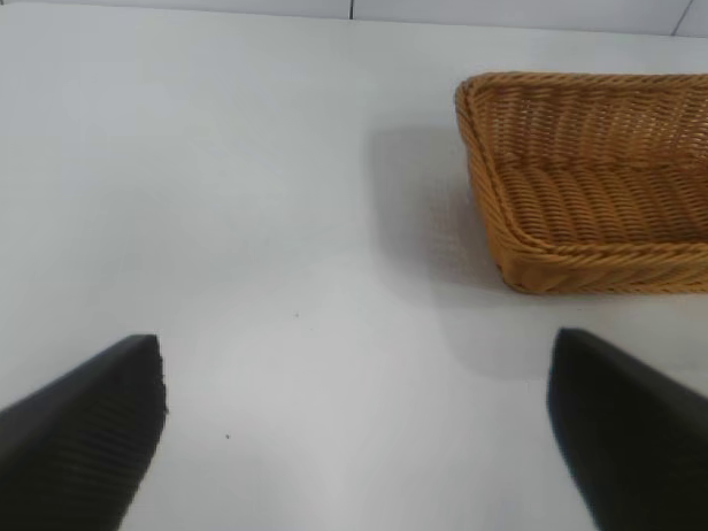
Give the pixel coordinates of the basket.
(599, 178)
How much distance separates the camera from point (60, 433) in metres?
Approx. 0.083 m
